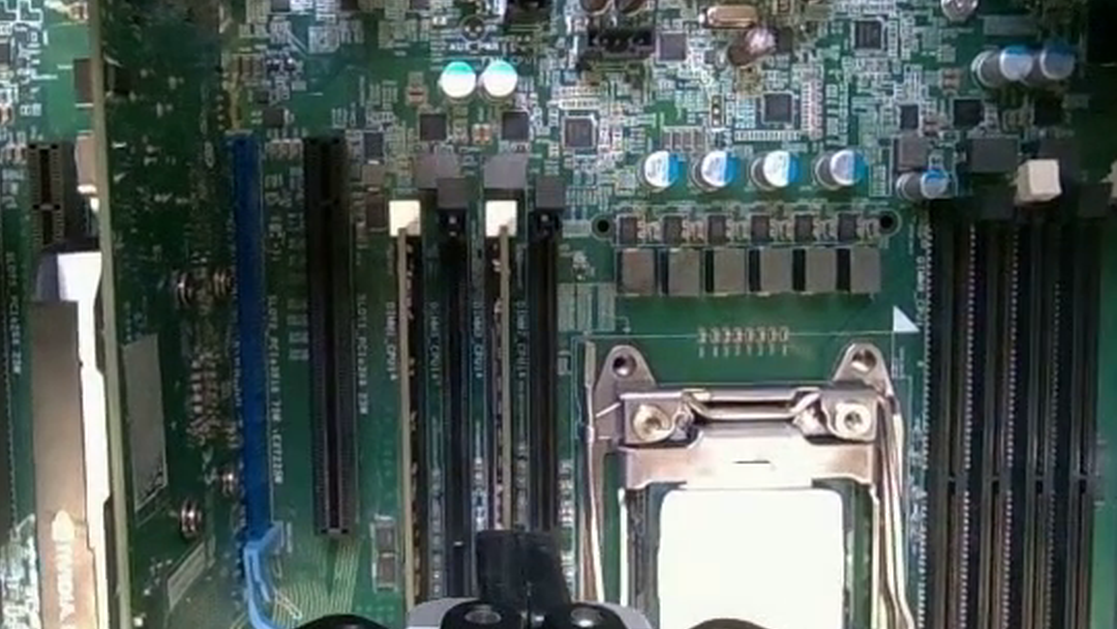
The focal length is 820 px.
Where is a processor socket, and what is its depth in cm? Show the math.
Location: (751, 516)
Endpoints: (584, 511), (904, 511)
Span in pixels = 904 - 584 = 320 px
Actual span ≈ 7.5 cm
Depth = focal length · actual span / span in pixels = 820 · 7.5 / 320 = 19.2 cm
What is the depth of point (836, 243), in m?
0.189
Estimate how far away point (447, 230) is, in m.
0.179
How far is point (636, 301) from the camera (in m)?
0.189
